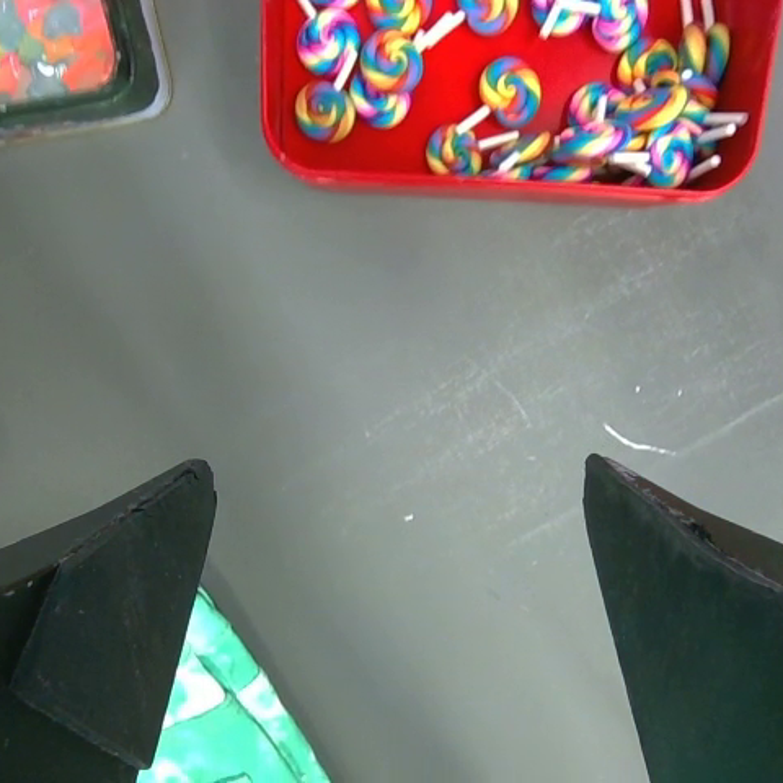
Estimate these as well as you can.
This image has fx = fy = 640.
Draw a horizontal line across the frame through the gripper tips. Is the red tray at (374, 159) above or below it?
above
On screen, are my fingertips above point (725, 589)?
yes
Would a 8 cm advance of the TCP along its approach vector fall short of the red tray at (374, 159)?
yes
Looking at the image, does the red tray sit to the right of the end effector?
no
